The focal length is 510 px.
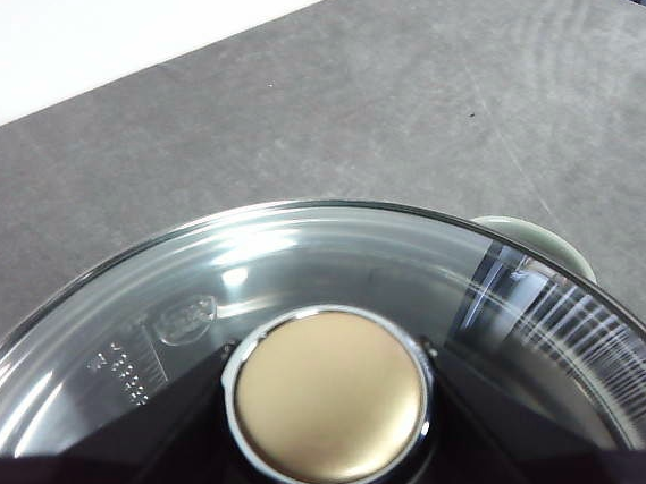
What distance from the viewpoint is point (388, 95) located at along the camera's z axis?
525mm

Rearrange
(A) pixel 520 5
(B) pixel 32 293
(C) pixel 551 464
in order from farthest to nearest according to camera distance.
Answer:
(A) pixel 520 5, (B) pixel 32 293, (C) pixel 551 464

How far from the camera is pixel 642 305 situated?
0.356 m

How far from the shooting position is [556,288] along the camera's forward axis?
0.158m

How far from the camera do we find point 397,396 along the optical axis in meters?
0.098

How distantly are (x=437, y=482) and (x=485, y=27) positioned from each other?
63.0 cm

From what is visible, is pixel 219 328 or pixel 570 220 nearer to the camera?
pixel 219 328

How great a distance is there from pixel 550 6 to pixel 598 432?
663 millimetres

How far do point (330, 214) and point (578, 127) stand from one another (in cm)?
40.7

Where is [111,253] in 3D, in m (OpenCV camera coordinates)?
(-0.155, 0.008, 0.381)

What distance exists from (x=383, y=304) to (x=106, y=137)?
387 mm

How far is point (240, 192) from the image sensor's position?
1.400 feet

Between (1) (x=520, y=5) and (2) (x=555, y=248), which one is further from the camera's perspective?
(1) (x=520, y=5)

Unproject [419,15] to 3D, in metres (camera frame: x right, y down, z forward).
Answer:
(0.119, -0.281, 0.645)

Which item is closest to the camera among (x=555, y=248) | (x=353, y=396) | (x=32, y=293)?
(x=353, y=396)

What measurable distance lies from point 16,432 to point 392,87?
0.474 meters

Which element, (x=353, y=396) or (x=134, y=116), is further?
(x=134, y=116)

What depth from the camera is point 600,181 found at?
0.442 metres

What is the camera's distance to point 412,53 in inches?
22.91

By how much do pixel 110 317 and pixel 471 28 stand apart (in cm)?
59.0

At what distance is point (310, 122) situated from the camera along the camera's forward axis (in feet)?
1.619

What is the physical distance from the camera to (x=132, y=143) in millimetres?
467

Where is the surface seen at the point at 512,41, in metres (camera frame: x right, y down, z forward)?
(0.219, -0.233, 0.602)
